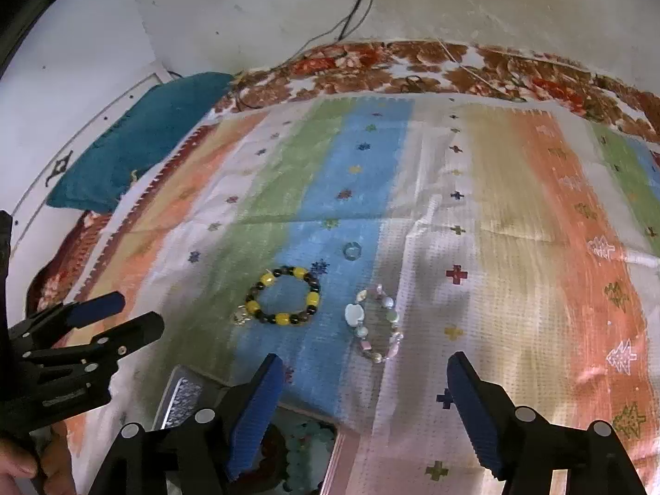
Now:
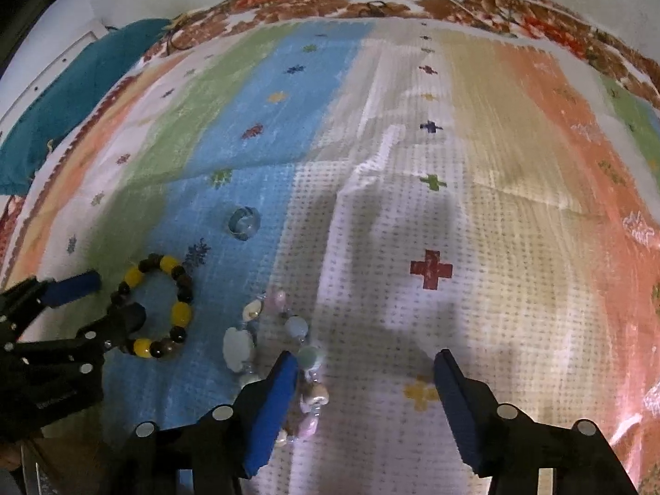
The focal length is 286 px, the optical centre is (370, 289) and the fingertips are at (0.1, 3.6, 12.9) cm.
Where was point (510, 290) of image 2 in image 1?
[499, 284]
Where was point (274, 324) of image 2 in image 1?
[373, 302]
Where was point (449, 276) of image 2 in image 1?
[466, 277]
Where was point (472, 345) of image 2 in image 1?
[478, 311]
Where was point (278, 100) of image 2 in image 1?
[356, 172]
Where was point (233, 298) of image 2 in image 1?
[347, 291]
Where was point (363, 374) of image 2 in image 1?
[423, 325]
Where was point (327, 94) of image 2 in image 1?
[391, 171]
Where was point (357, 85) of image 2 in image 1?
[410, 164]
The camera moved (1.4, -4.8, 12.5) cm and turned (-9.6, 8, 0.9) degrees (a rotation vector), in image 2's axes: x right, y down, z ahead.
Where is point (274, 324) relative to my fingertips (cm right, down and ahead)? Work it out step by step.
Same point in image 1: (373, 302)
Lens distortion: small
Corrected for the turn = (373, 302) rotated by (9.6, -8, -0.9) degrees = (332, 254)
Parallax in y = 254 - 324 = -70 px
Pixels from centre = 254 - 289 = -35 px
Depth = (focal length × move down - pixels from centre × move ahead) / parallax = (286 × (-4.8) - (-35) × 12.5) / (-70) = (-1372.8 - (-437.5)) / (-70) = -935.3 / (-70) = 13.4 cm
Right of the camera ≈ -4.7 cm
Down from the camera ≈ 1.7 cm
Offset = (right, down, depth) - fingertips = (-4.7, 1.7, 13.4) - (0.1, 3.6, 12.9) = (-4.8, -1.9, 0.5) cm
Would the fingertips close on that exact spot? maybe
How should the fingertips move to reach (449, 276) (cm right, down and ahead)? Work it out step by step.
Same point in image 1: (466, 277)
Lens distortion: small
Corrected for the turn = (466, 277) rotated by (9.6, -8, -0.9) degrees = (424, 228)
Parallax in y = 228 - 276 = -48 px
Pixels from centre = 228 - 289 = -61 px
Depth = (focal length × move down - pixels from centre × move ahead) / parallax = (286 × (-4.8) - (-61) × 12.5) / (-48) = (-1372.8 - (-762.5)) / (-48) = -610.3 / (-48) = 12.7 cm
Right of the camera = (x - centre x) × depth / focal length = (449 - 370) × 12.7 / 286 = 3.5 cm
Down from the camera = (y - centre y) × depth / focal length = (276 - 289) × 12.7 / 286 = -0.6 cm
Offset = (right, down, depth) - fingertips = (3.5, -0.6, 12.7) - (0.1, 3.6, 12.9) = (3.4, -4.2, -0.2) cm
Would the fingertips close on that exact spot? no
